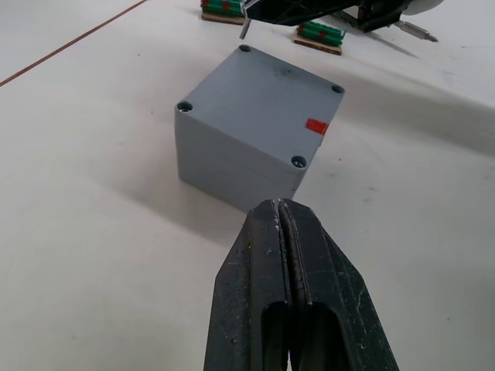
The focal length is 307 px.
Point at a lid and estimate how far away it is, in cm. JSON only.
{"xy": [263, 93], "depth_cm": 16.6}
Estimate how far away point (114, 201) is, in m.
0.173
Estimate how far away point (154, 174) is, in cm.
18.7
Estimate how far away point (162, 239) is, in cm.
16.4
